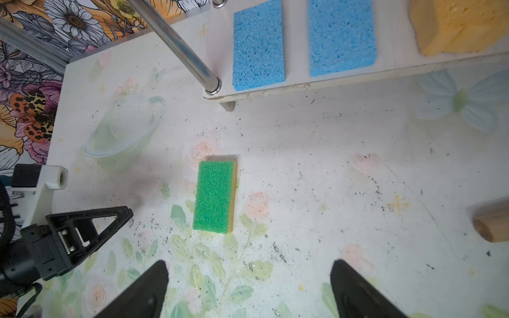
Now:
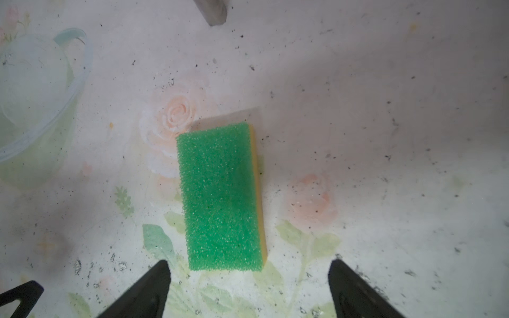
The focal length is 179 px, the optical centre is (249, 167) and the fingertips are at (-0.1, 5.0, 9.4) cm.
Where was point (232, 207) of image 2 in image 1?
[218, 200]
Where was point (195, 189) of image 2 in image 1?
[203, 188]
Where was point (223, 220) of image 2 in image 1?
[213, 206]
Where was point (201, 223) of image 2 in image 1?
[202, 206]
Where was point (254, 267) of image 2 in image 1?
[223, 231]
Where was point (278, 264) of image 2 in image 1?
[237, 236]
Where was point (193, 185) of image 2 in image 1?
[202, 186]
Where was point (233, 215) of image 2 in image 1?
[218, 204]
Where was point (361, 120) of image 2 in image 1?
[286, 170]
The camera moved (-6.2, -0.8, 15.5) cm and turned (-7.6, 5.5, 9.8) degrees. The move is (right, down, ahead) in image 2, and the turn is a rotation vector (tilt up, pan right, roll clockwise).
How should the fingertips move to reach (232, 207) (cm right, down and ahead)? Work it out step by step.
Same point in image 1: (218, 200)
Lens distortion: small
Corrected for the turn = (218, 200) rotated by (7.6, -5.5, -9.8) degrees = (205, 183)
Parallax in x = 205 - 232 = -27 px
Pixels from centre = 205 - 249 = -44 px
Depth = (focal length * move right - pixels from centre * move ahead) / parallax = (179 * (-6.2) - (-44) * 15.5) / (-27) = (-1109.8 - (-682)) / (-27) = -427.8 / (-27) = 15.8 cm
Right of the camera: about -1.6 cm
Down from the camera: about 3.2 cm
Offset = (right, down, depth) - fingertips = (-1.6, 3.2, 15.8) - (-0.1, 5.0, 9.4) = (-1.5, -1.8, 6.4) cm
Between the fingers? no
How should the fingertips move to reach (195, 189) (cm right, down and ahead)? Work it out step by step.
Same point in image 1: (203, 188)
Lens distortion: small, but non-square pixels can throw off triangulation
Depth by eye: about 15.7 cm
Right of the camera: about -4.8 cm
Down from the camera: about 1.7 cm
Offset = (right, down, depth) - fingertips = (-4.8, 1.7, 15.7) - (-0.1, 5.0, 9.4) = (-4.7, -3.3, 6.3) cm
Between the fingers? no
